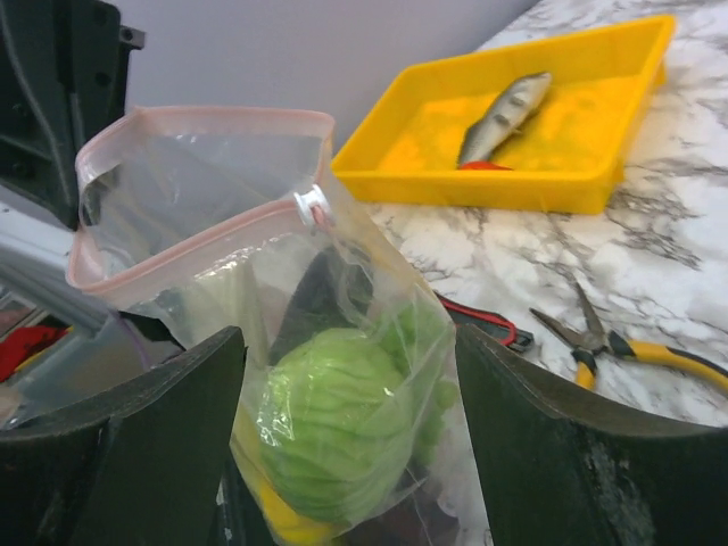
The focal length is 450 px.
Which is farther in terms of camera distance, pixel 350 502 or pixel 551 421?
pixel 350 502

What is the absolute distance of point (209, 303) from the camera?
0.194 meters

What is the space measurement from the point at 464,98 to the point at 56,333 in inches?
81.14

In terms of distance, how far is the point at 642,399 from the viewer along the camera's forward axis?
31.6cm

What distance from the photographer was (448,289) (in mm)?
467

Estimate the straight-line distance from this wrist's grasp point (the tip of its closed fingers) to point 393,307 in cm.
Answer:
9.4

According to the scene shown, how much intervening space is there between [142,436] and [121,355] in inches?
29.44

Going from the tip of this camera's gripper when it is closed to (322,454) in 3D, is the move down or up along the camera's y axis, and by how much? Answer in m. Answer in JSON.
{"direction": "down", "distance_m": 0.064}

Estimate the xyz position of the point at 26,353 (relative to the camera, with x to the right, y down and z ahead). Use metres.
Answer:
(-1.432, 0.327, 1.857)

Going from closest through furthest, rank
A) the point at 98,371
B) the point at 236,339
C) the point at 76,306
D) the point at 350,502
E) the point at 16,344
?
the point at 236,339 → the point at 350,502 → the point at 98,371 → the point at 76,306 → the point at 16,344

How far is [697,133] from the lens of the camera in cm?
43.1

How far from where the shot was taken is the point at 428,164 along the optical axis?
0.618 meters

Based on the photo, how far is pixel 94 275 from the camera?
197 mm

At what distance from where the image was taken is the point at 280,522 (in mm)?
258

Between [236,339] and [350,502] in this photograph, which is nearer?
[236,339]

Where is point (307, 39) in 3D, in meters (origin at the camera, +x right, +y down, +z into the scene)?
(-0.095, -0.379, 0.711)

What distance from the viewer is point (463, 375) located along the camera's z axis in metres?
0.140

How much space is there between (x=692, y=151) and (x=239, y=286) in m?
0.447

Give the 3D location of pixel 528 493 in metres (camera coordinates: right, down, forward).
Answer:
(0.031, 0.041, 0.084)

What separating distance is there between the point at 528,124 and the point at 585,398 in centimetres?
54.7

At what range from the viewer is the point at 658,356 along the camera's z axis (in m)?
0.315

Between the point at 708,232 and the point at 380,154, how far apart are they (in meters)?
0.437

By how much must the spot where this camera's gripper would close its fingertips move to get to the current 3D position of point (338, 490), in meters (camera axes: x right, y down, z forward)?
(-0.008, 0.084, 0.064)

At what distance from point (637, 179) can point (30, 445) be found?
0.500 metres

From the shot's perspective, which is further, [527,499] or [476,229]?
[476,229]

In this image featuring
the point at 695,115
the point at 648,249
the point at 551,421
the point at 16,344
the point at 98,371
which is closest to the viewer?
the point at 551,421

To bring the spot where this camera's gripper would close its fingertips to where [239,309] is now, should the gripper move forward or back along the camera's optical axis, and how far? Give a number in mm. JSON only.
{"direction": "forward", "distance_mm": 52}
